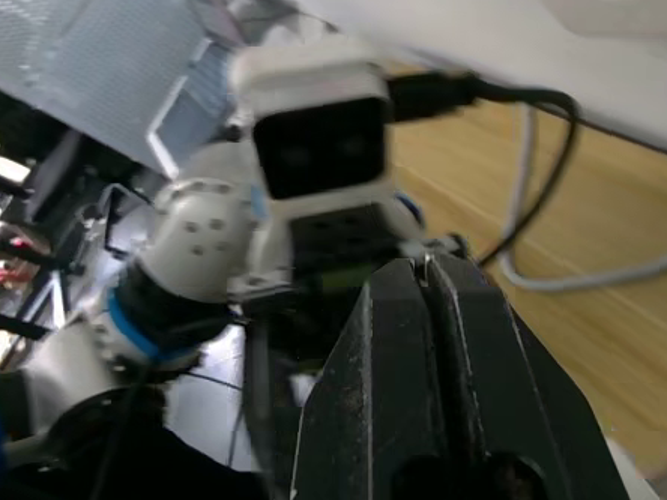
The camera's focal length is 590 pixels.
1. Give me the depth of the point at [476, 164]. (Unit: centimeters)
~52.0 cm
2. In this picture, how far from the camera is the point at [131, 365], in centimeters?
~33.6 cm
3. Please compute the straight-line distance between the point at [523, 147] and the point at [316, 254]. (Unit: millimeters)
~343 mm
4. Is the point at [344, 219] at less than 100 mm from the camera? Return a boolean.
false
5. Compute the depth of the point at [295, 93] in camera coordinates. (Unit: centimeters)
~16.9 cm
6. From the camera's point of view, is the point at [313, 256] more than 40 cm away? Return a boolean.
false
